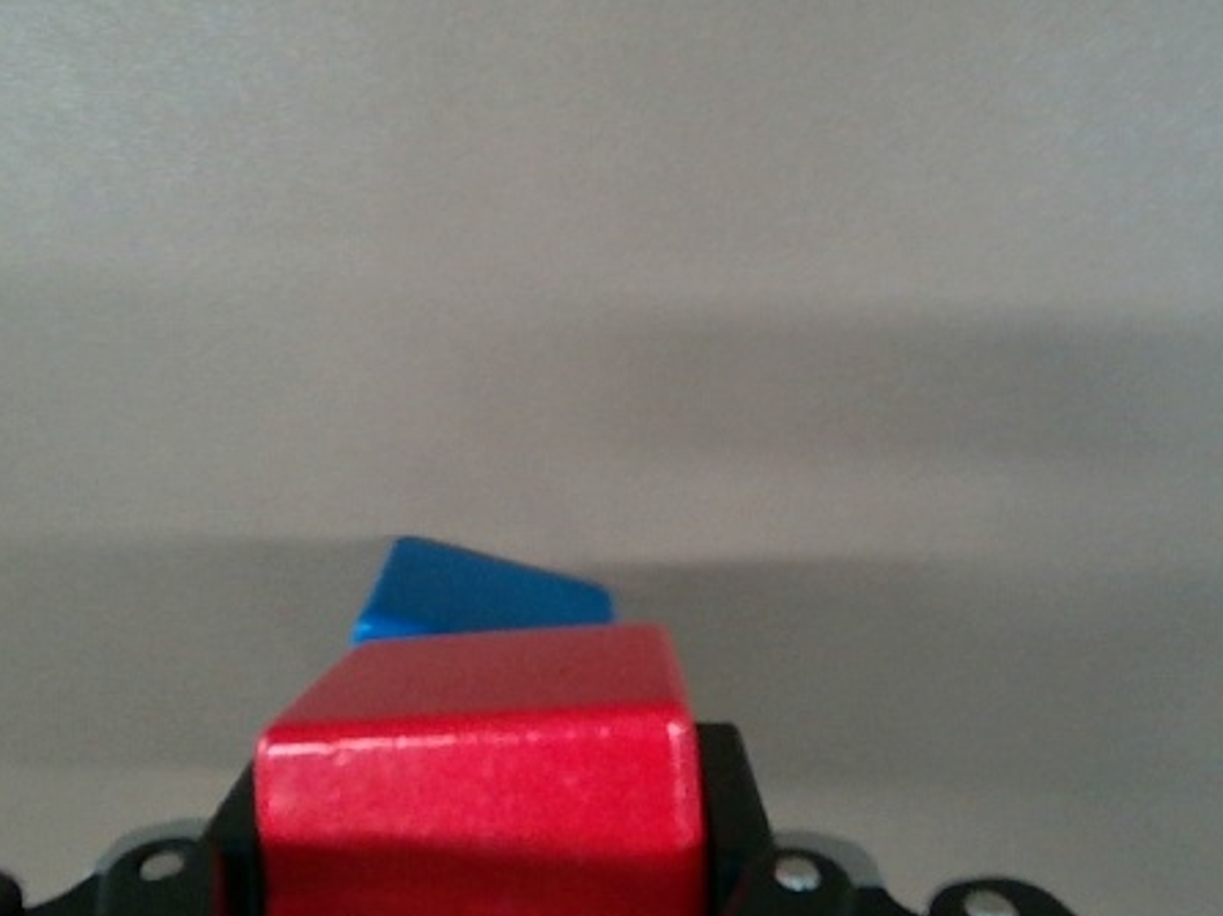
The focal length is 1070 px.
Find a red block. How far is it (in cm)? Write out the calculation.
Location: (481, 799)
Edge pixels: (267, 853), (703, 831)
Size in pixels = √((703 − 267)² + (853 − 831)²) = 437 px
Real size ≈ 5.0 cm
Depth = focal length × real size / size in pixels = 1070 × 5.0 / 437 = 12.2 cm
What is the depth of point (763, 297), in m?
0.228
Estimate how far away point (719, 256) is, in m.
0.226
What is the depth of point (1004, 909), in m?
0.104
